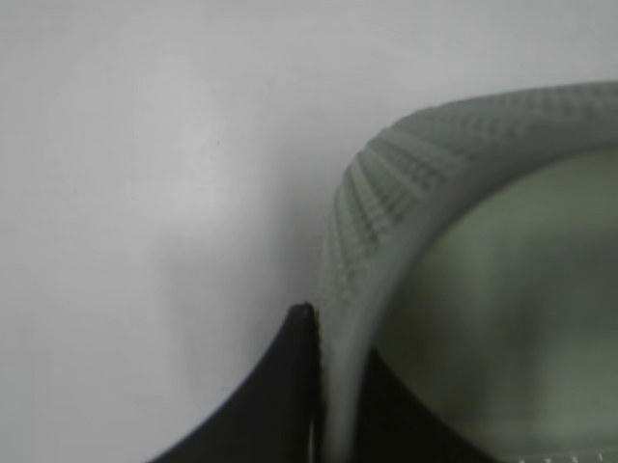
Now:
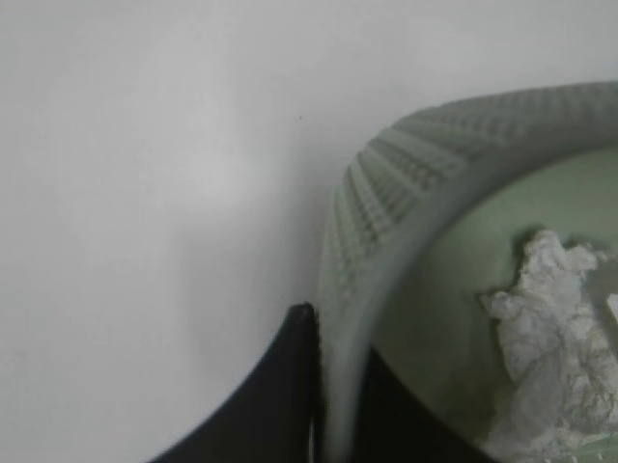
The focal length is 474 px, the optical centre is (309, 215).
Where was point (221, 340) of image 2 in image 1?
[149, 375]
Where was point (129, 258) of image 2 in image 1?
[50, 296]
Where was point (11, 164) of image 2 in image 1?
out of view
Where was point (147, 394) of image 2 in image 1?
[75, 434]
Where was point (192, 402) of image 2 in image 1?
[123, 440]
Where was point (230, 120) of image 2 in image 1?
[146, 153]
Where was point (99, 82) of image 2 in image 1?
[11, 122]
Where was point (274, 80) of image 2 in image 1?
[188, 113]
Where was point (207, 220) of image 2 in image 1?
[128, 254]
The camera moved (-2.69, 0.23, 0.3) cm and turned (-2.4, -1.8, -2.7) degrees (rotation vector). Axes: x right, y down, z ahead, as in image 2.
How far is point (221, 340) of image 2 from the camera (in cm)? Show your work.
Match in image 1: (149, 375)
Lens distortion: small
With the camera's turn undone = (149, 375) rotated by (2.4, 1.8, 2.7) degrees = (161, 345)
Shift in x = 161 − 221 = -60 px
Pixels from centre = 161 − 309 = -148 px
Depth = (focal length × move right − pixels from centre × move ahead) / shift = (474 × (-2.69) − (-148) × 0.3) / (-60) = (-1275.06 − (-44.4)) / (-60) = -1230.66 / (-60) = 20.5 cm
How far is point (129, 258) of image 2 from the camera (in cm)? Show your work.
Match in image 1: (50, 296)
Lens distortion: small
With the camera's turn undone = (50, 296) rotated by (2.4, 1.8, 2.7) degrees = (67, 263)
Shift in x = 67 − 129 = -62 px
Pixels from centre = 67 − 309 = -242 px
Depth = (focal length × move right − pixels from centre × move ahead) / shift = (474 × (-2.69) − (-242) × 0.3) / (-62) = (-1275.06 − (-72.6)) / (-62) = -1202.46 / (-62) = 19.4 cm
